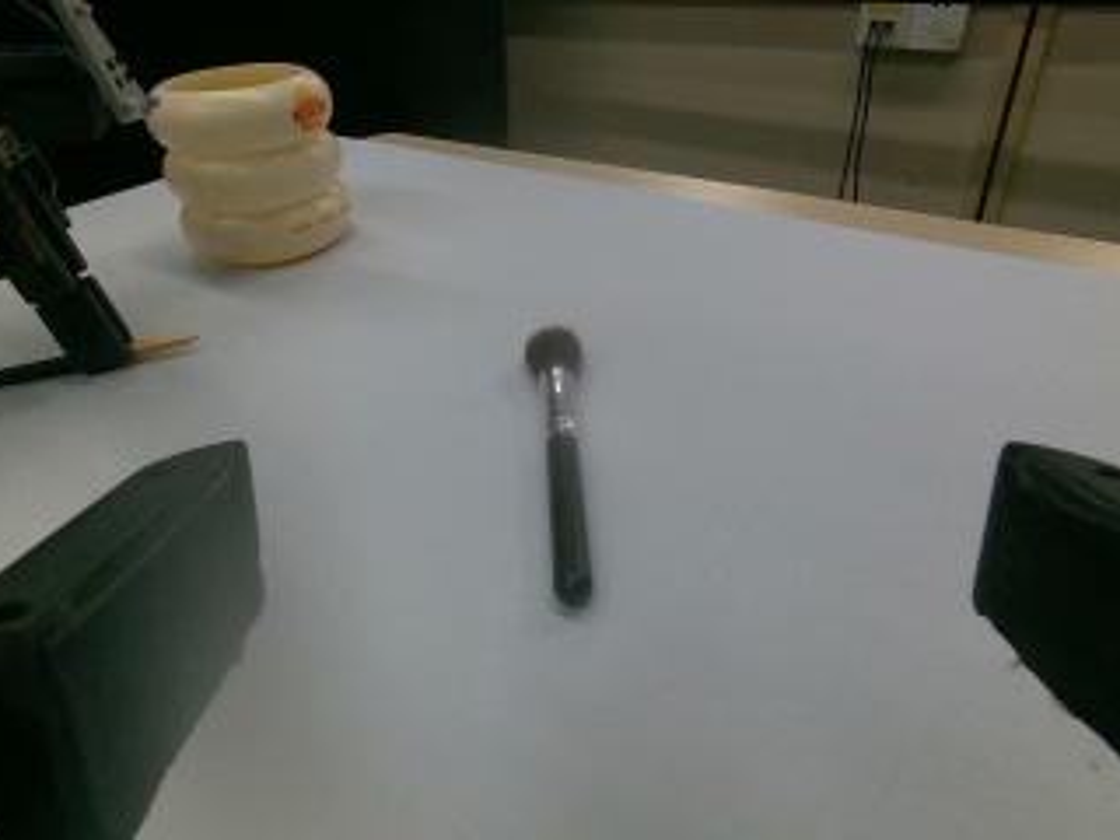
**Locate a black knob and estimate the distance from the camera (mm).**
not in frame

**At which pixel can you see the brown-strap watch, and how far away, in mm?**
not in frame

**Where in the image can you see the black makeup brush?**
(561, 474)

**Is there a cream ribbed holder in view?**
yes

